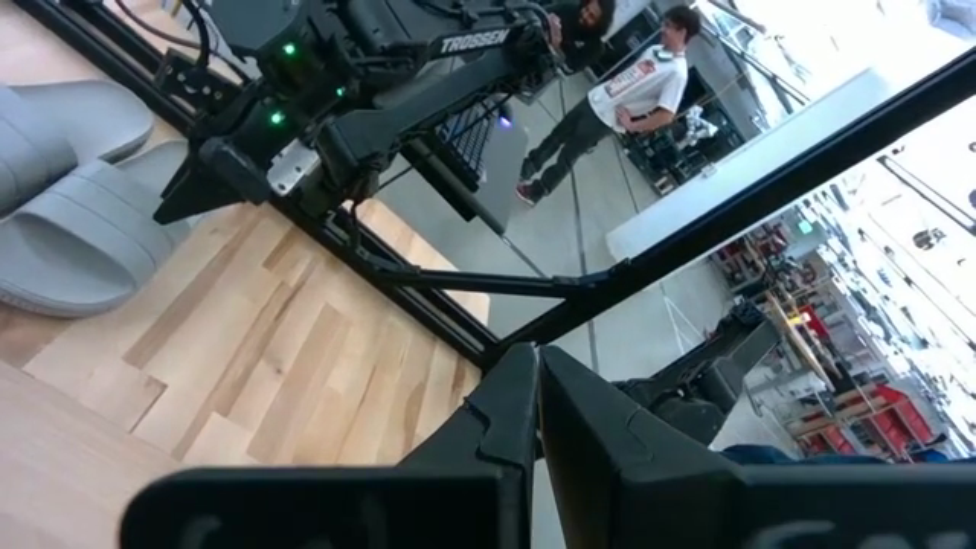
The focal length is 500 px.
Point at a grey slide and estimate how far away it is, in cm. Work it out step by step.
Pixel: (86, 246)
Edge pixels: (79, 166), (112, 309)
Apparent span = sqrt((112 - 79)^2 + (309 - 166)^2) = 147 px
Real span: about 12.3 cm
Depth = focal length * real span / apparent span = 500 * 12.3 / 147 = 41.8 cm
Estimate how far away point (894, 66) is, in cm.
313.5
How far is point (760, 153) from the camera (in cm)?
354.7
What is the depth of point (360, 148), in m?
0.46
